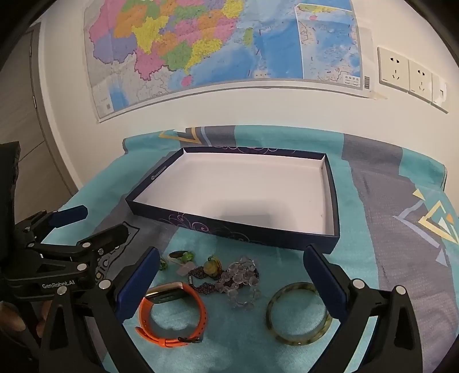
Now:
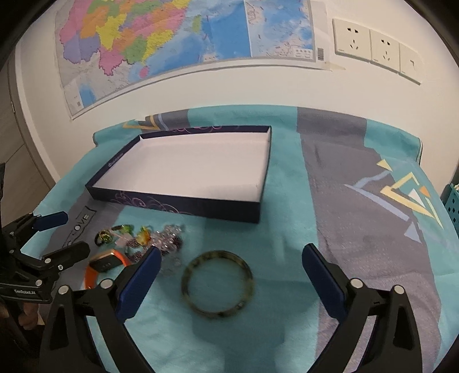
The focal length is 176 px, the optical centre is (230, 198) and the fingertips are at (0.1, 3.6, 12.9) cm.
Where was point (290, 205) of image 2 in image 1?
[352, 235]
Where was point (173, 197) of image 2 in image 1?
[243, 225]
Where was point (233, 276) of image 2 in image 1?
[313, 305]
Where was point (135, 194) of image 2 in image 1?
[197, 219]
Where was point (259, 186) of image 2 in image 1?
[325, 217]
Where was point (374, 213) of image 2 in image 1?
[414, 242]
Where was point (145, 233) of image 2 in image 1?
[216, 263]
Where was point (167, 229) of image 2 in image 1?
[244, 261]
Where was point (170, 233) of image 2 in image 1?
[248, 266]
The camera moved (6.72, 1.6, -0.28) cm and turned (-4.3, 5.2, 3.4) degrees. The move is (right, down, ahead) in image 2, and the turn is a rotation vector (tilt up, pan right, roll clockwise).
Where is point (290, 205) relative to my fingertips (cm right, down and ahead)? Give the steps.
In image 1: (352, 235)
Lens distortion: too large to triangulate
Estimated depth ≈ 19.2 cm
Right of the camera ≈ 6.8 cm
Down from the camera ≈ 0.7 cm
Offset = (right, down, depth) − fingertips = (6.8, 0.7, 19.2) − (0.1, 3.6, 12.9) = (6.7, -2.9, 6.3) cm
Would closing now pinch that exact spot? no
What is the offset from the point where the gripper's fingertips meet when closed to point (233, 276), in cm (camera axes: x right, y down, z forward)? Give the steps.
In image 1: (313, 305)
Lens distortion: too large to triangulate
Estimated depth ≈ 14.3 cm
Right of the camera ≈ 0.2 cm
Down from the camera ≈ 6.8 cm
Offset = (right, down, depth) − fingertips = (0.2, 6.8, 14.3) − (0.1, 3.6, 12.9) = (0.1, 3.2, 1.4) cm
Would closing now pinch that exact spot? no
